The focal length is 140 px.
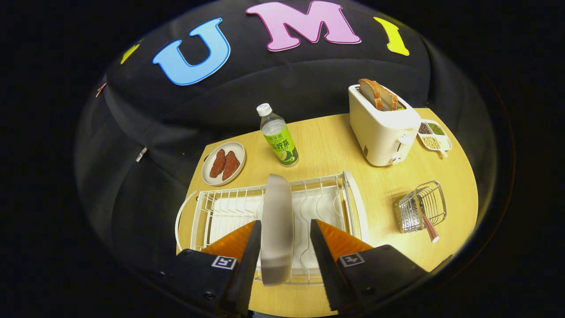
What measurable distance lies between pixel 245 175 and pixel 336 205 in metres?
0.30

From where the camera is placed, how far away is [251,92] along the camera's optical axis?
0.47 metres

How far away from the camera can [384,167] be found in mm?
326

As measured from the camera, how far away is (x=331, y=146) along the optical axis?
0.43m

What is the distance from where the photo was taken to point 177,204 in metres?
0.71

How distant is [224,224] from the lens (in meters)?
0.35

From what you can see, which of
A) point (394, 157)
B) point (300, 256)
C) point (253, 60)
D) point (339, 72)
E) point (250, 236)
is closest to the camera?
point (250, 236)

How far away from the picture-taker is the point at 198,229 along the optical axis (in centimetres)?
35.4

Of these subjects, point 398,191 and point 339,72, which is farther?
point 339,72

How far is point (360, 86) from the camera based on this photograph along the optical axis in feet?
0.93

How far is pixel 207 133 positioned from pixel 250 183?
16.77 inches

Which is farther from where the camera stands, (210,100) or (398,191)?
(210,100)

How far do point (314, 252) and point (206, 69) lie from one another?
69.5 centimetres

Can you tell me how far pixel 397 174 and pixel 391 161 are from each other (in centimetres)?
5.5

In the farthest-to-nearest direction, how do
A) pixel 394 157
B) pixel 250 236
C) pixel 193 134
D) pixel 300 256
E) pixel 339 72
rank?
1. pixel 193 134
2. pixel 339 72
3. pixel 394 157
4. pixel 300 256
5. pixel 250 236

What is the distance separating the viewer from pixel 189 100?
1.443 ft

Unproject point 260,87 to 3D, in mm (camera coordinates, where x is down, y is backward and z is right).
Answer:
(-321, -446, -94)

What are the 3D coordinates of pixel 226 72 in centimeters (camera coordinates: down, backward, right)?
(-36.9, -37.3, -20.9)

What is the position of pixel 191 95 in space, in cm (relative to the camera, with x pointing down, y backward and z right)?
(-32.1, -42.3, -37.9)

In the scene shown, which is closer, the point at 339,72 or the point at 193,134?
the point at 339,72

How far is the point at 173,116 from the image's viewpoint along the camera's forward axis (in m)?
0.49

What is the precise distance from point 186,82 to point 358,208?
0.67 m

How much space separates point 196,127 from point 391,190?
81.5 cm
